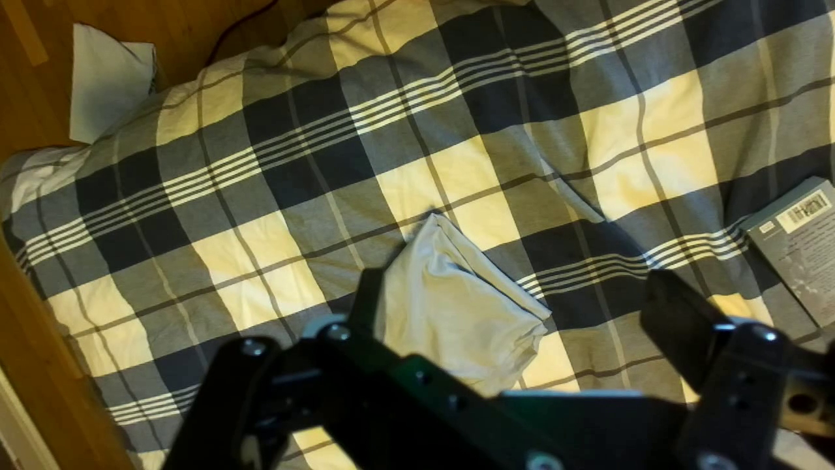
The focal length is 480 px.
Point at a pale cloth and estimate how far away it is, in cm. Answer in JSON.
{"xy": [110, 84], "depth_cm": 129.8}
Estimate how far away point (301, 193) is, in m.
0.697
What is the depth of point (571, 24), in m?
0.589
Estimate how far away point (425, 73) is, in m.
0.635
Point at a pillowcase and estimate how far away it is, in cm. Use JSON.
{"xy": [464, 314], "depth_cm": 69.7}
